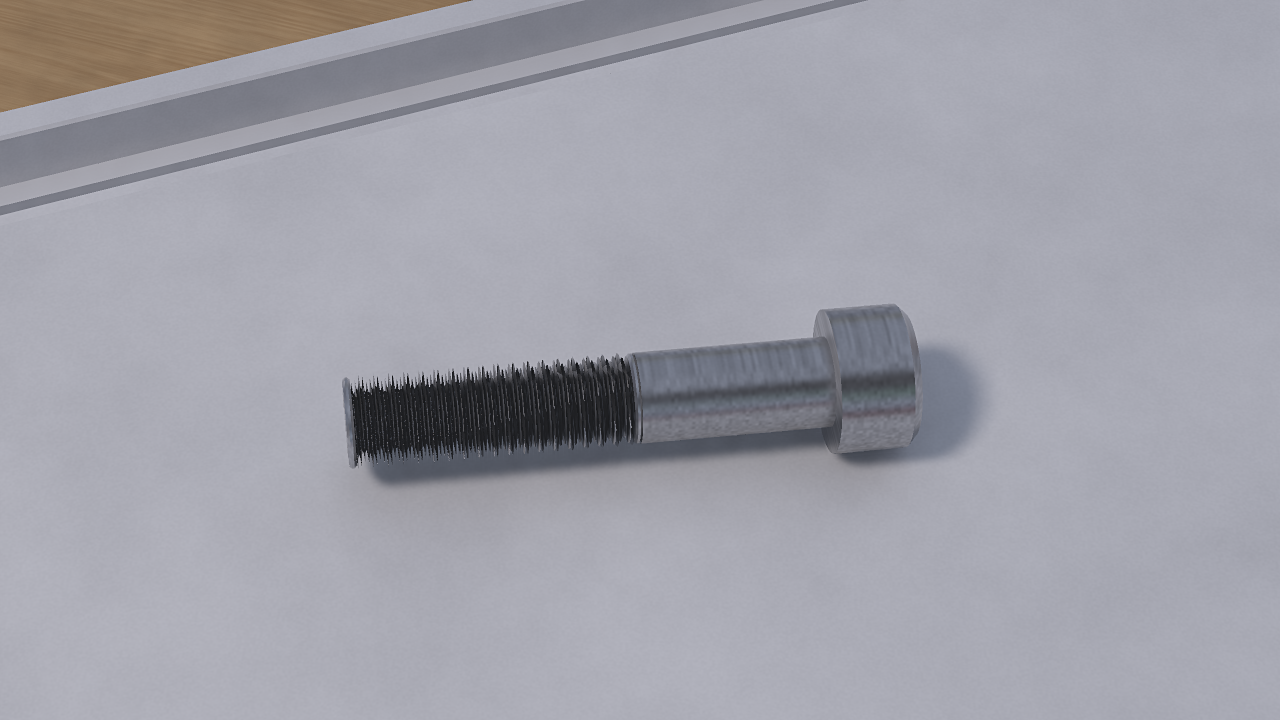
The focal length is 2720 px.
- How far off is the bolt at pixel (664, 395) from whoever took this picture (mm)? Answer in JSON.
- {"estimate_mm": 566}
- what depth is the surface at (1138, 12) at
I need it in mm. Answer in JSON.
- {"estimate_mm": 687}
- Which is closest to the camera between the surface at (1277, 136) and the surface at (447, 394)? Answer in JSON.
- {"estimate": "surface at (447, 394)"}
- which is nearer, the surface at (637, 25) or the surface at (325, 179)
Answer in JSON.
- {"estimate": "surface at (325, 179)"}
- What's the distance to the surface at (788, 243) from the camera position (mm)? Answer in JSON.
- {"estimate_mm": 629}
